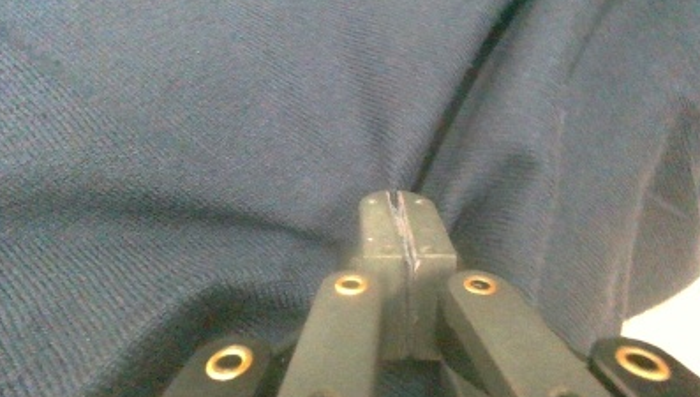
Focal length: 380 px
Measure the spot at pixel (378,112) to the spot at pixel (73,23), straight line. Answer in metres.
0.120
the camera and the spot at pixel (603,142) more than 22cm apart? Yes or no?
No
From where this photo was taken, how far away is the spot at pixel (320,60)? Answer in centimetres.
15.1
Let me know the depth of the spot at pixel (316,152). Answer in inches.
5.2
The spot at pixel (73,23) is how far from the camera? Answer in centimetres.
14.6
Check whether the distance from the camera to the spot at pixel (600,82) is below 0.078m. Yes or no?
No
